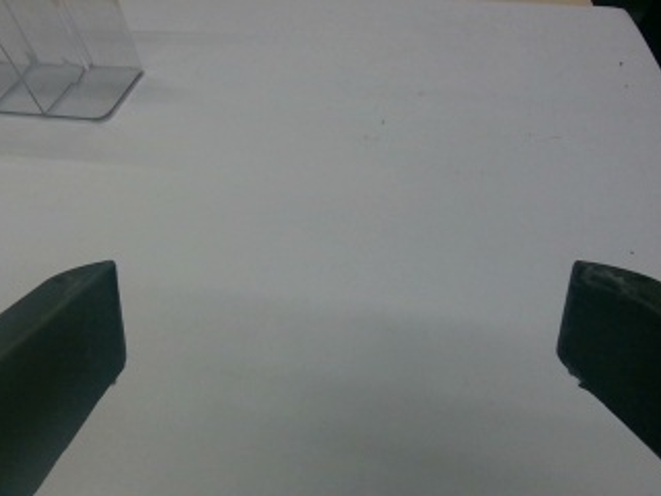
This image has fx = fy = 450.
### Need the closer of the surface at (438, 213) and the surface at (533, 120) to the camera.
The surface at (438, 213)

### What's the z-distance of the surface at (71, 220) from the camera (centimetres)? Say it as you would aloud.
Twenty-two centimetres

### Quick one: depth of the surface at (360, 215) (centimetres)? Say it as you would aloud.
Twenty-one centimetres

